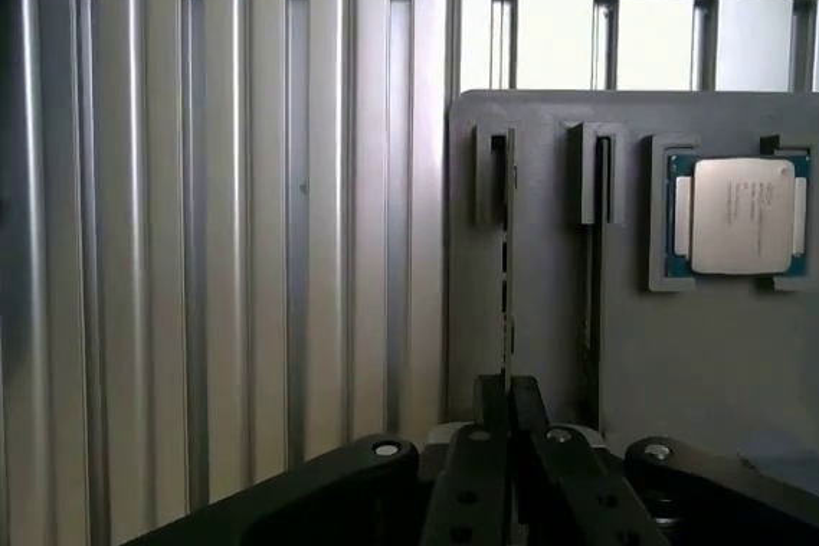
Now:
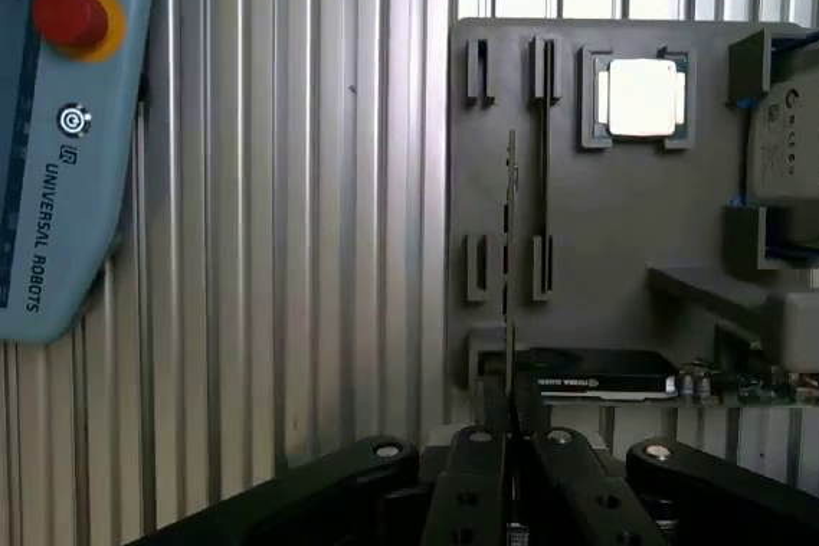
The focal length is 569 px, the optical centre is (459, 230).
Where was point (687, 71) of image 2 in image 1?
[809, 175]
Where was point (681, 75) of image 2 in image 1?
[800, 182]
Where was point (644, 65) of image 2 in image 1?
[745, 167]
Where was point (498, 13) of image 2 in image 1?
[521, 78]
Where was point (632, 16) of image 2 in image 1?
[722, 84]
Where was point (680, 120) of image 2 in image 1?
[797, 249]
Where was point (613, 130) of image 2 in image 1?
[697, 266]
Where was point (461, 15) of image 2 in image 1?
[465, 82]
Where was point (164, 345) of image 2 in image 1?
out of view
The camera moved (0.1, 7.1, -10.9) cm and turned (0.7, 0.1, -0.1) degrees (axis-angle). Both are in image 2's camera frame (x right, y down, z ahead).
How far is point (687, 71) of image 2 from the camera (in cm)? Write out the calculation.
In image 1: (809, 175)
Lens distortion: small
With the camera's turn undone = (809, 175) rotated by (-0.7, -0.1, 0.1) degrees = (807, 183)
Parallax in x = 807 − 687 = 120 px
Pixels from centre = 807 − 459 = 348 px
Depth = (focal length × move right − pixels from centre × move ahead) / parallax = (569 × 0.1 − 348 × (-10.9)) / 120 = (56.9 − (-3793.2)) / 120 = 3850.1 / 120 = 32.1 cm
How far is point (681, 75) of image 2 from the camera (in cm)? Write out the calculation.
In image 1: (800, 182)
Lens distortion: small
With the camera's turn undone = (800, 182) rotated by (-0.7, -0.1, 0.1) degrees = (798, 190)
Parallax in x = 798 − 681 = 117 px
Pixels from centre = 798 − 459 = 339 px
Depth = (focal length × move right − pixels from centre × move ahead) / parallax = (569 × 0.1 − 339 × (-10.9)) / 117 = (56.9 − (-3695.1)) / 117 = 3752 / 117 = 32.1 cm
